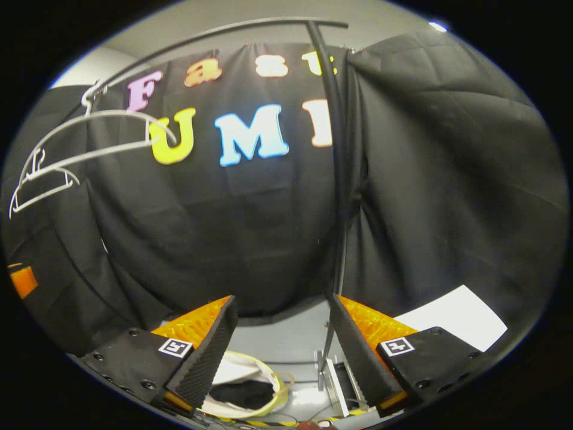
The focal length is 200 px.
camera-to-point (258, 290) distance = 1036 millimeters
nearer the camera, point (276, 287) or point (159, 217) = Point (159, 217)
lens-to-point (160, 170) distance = 809 millimeters
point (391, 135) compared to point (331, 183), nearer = Point (391, 135)
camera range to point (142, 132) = 747 millimeters
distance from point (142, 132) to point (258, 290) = 1245 millimeters
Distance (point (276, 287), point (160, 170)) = 983 millimeters
